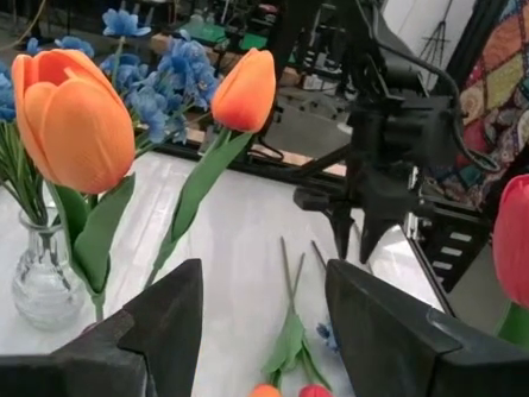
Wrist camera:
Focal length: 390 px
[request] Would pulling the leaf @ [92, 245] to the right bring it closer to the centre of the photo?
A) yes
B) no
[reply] A
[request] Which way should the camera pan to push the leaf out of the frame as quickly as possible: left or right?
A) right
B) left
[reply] A
